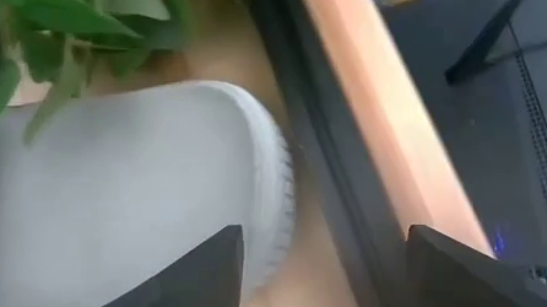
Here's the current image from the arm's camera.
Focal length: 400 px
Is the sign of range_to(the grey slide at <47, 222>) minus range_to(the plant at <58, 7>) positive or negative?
Positive.
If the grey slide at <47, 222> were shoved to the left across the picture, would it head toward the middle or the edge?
The edge.
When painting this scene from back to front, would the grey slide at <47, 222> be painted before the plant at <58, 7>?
Yes.
